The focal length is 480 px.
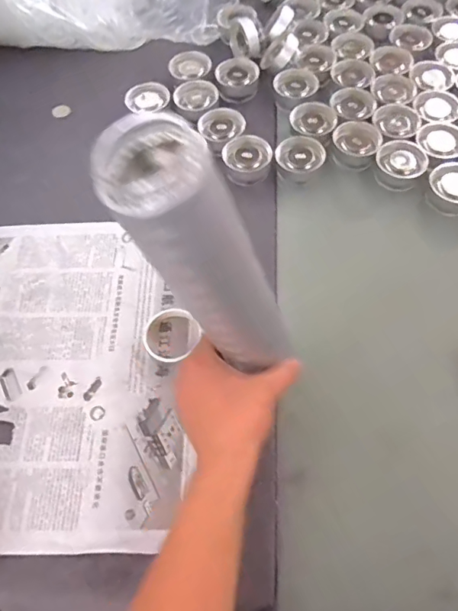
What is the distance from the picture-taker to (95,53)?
75.7 cm

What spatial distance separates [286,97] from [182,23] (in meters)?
0.209

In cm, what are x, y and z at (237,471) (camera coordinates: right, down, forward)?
(0.7, 12.9, 37.0)

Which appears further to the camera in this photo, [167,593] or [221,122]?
[221,122]

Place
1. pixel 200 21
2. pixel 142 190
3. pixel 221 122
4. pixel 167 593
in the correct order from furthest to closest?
1. pixel 200 21
2. pixel 221 122
3. pixel 167 593
4. pixel 142 190

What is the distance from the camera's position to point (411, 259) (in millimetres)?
586

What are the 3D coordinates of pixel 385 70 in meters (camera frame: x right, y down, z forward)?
(0.234, -0.352, 0.713)

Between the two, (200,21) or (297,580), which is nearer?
(297,580)

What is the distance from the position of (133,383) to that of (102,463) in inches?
3.41

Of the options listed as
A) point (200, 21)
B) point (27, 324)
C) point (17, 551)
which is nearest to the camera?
point (17, 551)

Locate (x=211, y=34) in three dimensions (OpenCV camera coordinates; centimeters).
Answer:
(-2.7, -43.0, 75.6)

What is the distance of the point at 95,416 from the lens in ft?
1.644

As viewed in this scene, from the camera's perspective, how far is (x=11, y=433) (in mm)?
496

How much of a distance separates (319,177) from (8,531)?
0.543 metres

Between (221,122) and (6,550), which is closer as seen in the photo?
(6,550)

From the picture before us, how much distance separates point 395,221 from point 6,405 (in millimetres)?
503

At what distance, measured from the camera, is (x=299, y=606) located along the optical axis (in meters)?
0.435

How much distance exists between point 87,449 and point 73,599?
131 mm

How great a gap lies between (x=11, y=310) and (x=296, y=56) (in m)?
0.543

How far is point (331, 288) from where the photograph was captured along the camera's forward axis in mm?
629

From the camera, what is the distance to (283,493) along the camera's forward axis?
47.2 cm

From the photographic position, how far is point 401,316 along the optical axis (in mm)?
592

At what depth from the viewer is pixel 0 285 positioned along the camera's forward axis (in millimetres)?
576
